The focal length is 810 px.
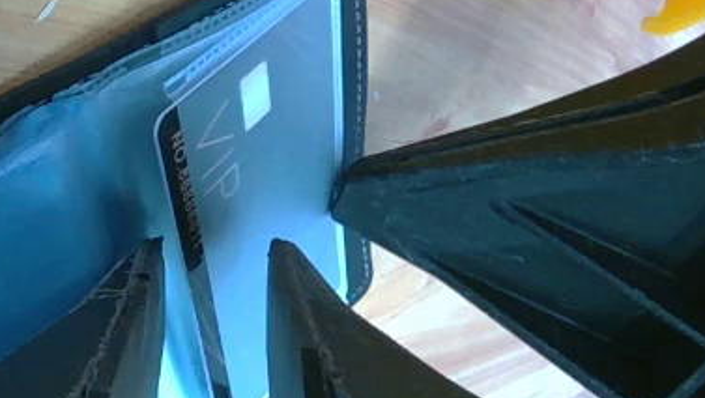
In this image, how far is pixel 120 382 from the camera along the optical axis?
81 mm

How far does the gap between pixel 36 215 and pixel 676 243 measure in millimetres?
122

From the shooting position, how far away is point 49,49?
0.385 ft

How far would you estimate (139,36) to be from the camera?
0.127 meters

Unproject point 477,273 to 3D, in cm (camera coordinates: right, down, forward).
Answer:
(2.6, 1.6, 18.6)

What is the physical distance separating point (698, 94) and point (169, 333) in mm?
108

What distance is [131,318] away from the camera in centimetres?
10.1

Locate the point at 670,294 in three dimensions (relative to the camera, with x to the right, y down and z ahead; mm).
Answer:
(61, 18, 171)

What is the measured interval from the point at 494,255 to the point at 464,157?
0.023m

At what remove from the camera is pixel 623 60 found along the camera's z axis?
0.360 m

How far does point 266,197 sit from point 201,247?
0.77 inches

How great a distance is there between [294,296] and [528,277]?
0.083 metres

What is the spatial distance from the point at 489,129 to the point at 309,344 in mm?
96

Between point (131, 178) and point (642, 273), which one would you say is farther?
point (642, 273)

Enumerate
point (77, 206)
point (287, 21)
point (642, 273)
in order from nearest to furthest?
point (77, 206)
point (287, 21)
point (642, 273)

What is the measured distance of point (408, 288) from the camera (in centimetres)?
25.6

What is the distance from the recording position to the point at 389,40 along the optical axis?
0.199 meters

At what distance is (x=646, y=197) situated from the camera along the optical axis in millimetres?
166

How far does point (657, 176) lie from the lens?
6.38 inches

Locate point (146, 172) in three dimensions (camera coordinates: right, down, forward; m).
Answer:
(-0.035, -0.004, 0.133)

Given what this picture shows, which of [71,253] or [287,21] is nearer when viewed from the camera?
[71,253]

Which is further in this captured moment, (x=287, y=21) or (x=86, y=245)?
(x=287, y=21)

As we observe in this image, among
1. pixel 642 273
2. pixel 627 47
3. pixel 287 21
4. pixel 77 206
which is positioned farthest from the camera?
pixel 627 47
